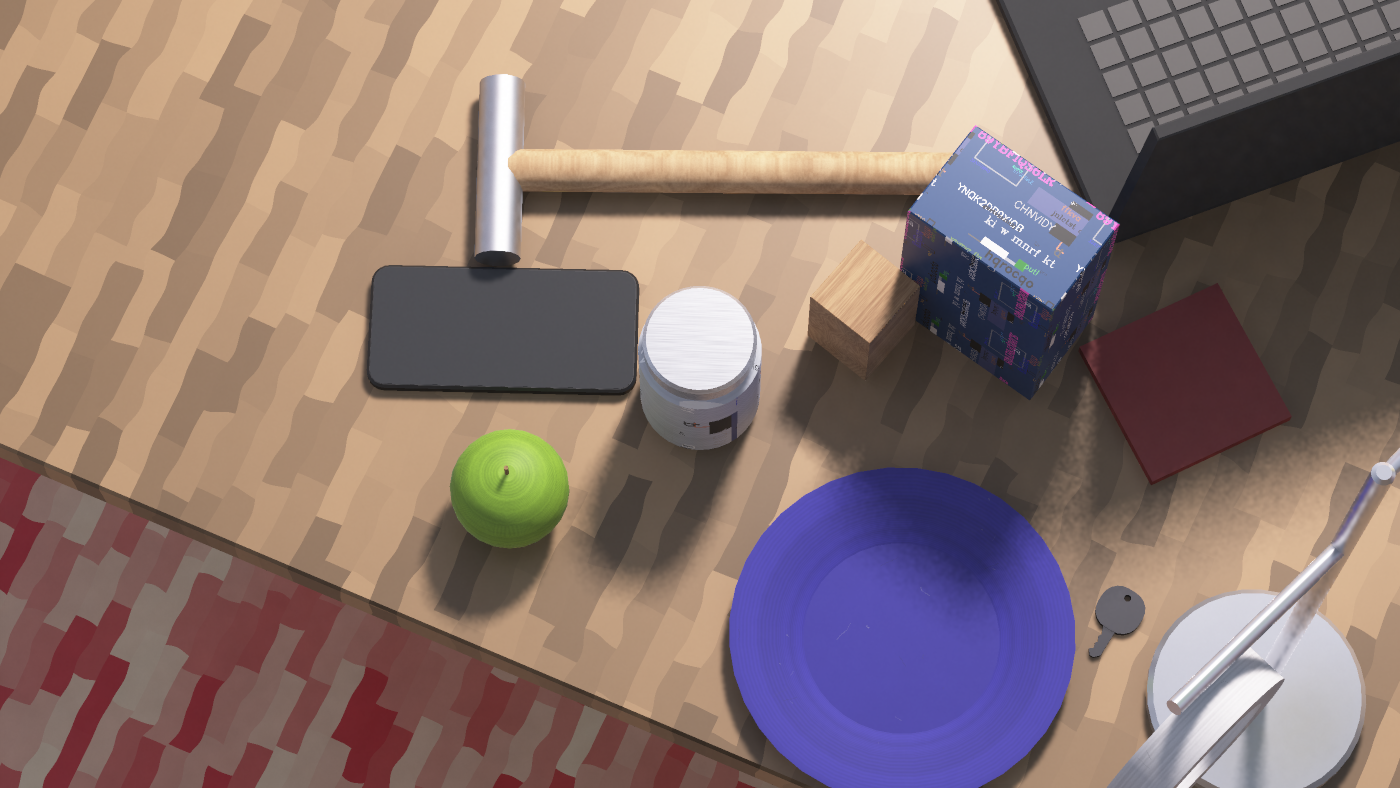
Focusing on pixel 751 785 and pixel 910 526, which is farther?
pixel 751 785

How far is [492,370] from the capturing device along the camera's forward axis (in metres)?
2.22

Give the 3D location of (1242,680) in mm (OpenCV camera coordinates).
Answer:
(257, 136, 1822)

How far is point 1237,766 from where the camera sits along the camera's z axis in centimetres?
213.8

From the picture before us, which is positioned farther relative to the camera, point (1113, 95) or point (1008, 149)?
point (1113, 95)

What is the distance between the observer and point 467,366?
2.22m

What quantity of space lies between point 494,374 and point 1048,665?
359 mm

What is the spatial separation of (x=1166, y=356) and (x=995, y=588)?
17.2cm

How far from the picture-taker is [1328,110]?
211.7 centimetres

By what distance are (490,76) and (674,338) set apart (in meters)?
0.23

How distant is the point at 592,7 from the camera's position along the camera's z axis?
2296mm

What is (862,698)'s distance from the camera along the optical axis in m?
2.16

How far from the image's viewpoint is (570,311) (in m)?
2.23

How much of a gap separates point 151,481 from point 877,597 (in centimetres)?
42.2

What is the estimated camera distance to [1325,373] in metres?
2.22

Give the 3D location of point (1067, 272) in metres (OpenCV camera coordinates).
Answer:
(0.199, -0.066, 2.077)

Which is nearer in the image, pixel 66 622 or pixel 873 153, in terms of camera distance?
pixel 873 153
